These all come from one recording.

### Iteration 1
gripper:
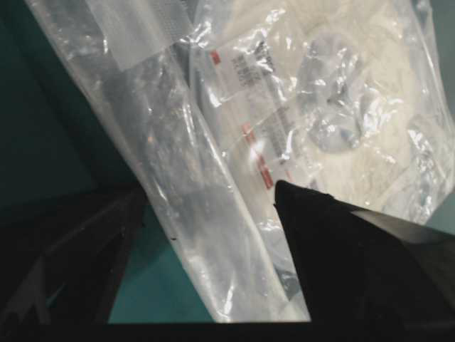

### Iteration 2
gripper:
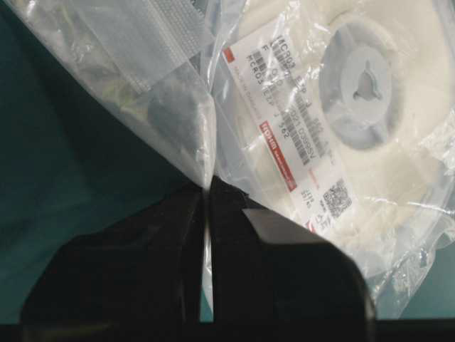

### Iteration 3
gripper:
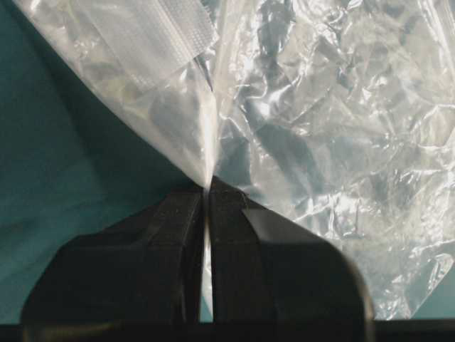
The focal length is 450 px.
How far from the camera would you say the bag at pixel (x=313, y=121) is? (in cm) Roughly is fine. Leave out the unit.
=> 19
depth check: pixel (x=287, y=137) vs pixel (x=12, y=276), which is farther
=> pixel (x=287, y=137)
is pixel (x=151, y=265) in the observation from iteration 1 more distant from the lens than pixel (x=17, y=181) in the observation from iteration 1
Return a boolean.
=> True
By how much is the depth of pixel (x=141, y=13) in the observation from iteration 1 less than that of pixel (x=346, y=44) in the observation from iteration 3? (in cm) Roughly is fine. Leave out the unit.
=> 3
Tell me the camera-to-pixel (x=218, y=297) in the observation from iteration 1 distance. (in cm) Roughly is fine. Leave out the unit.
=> 18
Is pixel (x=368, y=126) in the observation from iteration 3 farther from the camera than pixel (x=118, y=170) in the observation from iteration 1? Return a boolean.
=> True
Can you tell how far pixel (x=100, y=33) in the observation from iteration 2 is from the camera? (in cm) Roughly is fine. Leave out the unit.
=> 15
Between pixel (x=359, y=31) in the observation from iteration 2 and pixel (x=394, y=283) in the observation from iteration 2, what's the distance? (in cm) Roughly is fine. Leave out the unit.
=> 13
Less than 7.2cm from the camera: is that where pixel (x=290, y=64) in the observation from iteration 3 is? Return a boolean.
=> False
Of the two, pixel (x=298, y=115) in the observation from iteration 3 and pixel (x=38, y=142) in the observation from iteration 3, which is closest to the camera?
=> pixel (x=38, y=142) in the observation from iteration 3
